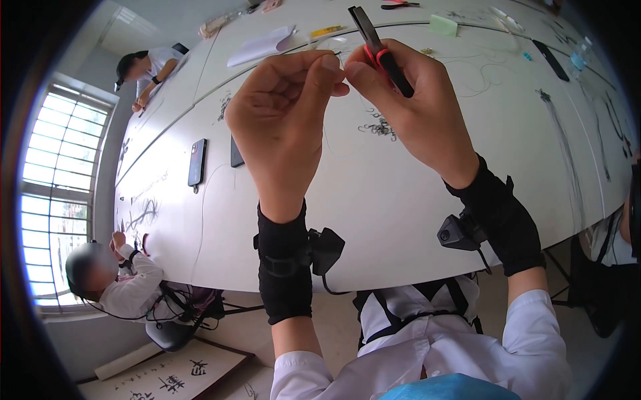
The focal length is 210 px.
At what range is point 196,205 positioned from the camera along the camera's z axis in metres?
0.465

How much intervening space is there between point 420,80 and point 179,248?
0.678 meters

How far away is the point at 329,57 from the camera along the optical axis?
11.3cm

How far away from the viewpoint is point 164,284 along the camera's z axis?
2.036 feet

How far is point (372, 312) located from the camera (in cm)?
47.8

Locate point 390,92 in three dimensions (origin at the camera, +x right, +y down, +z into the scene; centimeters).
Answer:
(3.9, -8.2, 12.1)

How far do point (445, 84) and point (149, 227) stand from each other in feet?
3.124

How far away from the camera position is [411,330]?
1.154 ft

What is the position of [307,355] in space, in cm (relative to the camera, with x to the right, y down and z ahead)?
(-3.5, 18.9, 21.8)

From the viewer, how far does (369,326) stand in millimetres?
476

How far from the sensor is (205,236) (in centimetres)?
44.8

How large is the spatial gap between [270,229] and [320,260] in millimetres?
78

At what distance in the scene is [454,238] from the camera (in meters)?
0.187

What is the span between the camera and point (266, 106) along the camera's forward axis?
0.123m

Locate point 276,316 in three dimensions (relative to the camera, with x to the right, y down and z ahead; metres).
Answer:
(-0.089, 0.163, 0.278)
